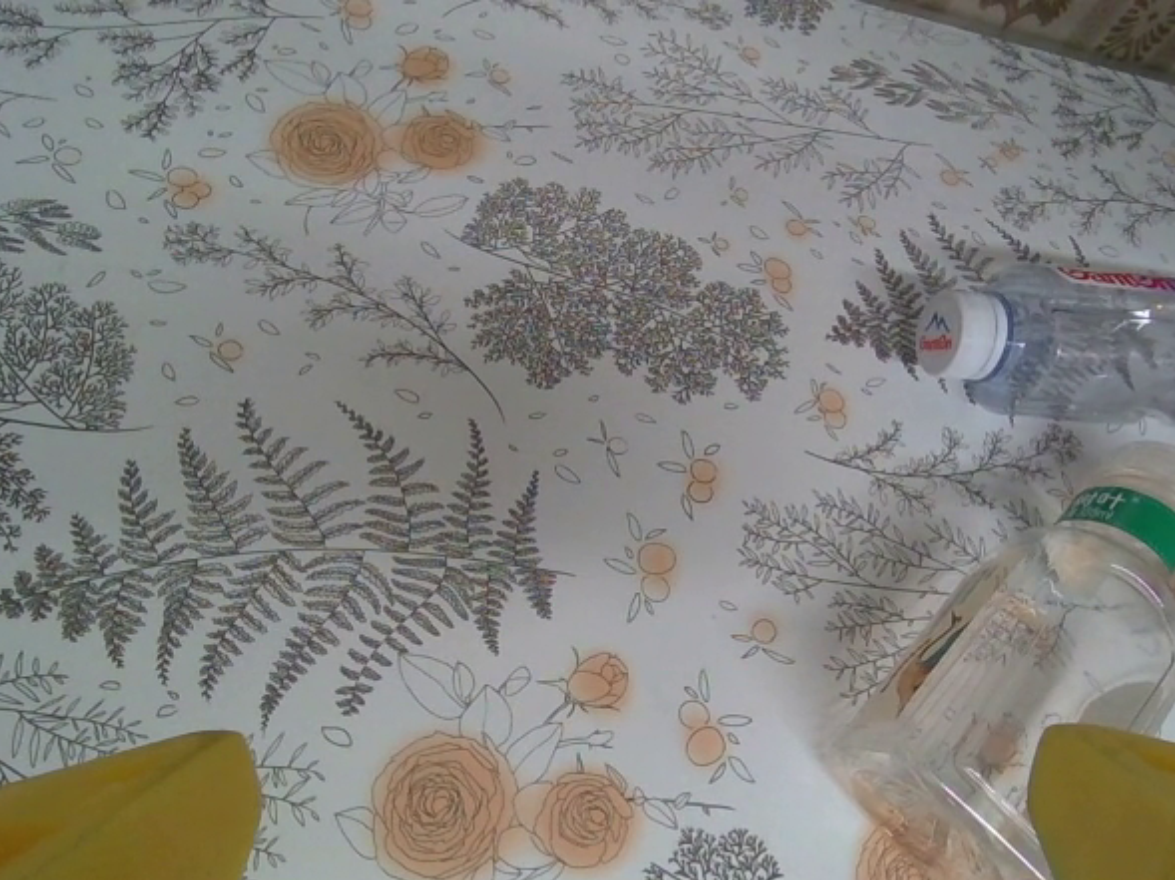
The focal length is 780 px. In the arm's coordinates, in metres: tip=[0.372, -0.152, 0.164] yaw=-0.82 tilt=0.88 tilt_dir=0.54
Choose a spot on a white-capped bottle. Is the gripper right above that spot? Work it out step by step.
White-capped bottle: pixel (1122, 350)
Going straight down, the gripper lands at: (521, 790)
Offset right in the picture ≈ 0.200 m
Offset up in the picture ≈ 0.141 m
Picture right, in the arm's axes = (cos(yaw), sin(yaw)) = (cos(-0.82), sin(-0.82)) = (0.682, -0.731)
Picture up, in the arm's axes = (-sin(yaw), cos(yaw)) = (0.731, 0.682)
Move = offset right · picture right + offset up · picture up = 0.200 · (0.682, -0.731) + 0.141 · (0.731, 0.682) = (0.239, -0.050) m
Goal = tip + move = (0.372, -0.152) + (0.239, -0.050) = (0.611, -0.202) m
Length of the move = √(0.239² + (-0.050)²) = 0.244 m
Lined up (within 0.02 m)? 0.244 ≥ 0.02, so no
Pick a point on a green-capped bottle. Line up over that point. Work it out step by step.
Green-capped bottle: pixel (1020, 677)
Going straight down, the gripper lands at: (521, 790)
Offset right in the picture ≈ 0.133 m
Offset up in the picture ≈ 0.027 m
Picture right, in the arm's axes = (cos(yaw), sin(yaw)) = (cos(-0.82), sin(-0.82)) = (0.682, -0.731)
Picture up, in the arm's axes = (-sin(yaw), cos(yaw)) = (0.731, 0.682)
Move = offset right · picture right + offset up · picture up = 0.133 · (0.682, -0.731) + 0.027 · (0.731, 0.682) = (0.110, -0.079) m
Goal = tip + move = (0.372, -0.152) + (0.110, -0.079) = (0.482, -0.231) m
Length of the move = √(0.110² + (-0.079)²) = 0.135 m
Lined up before moving (within 0.02 m)? 0.135 ≥ 0.02, so no
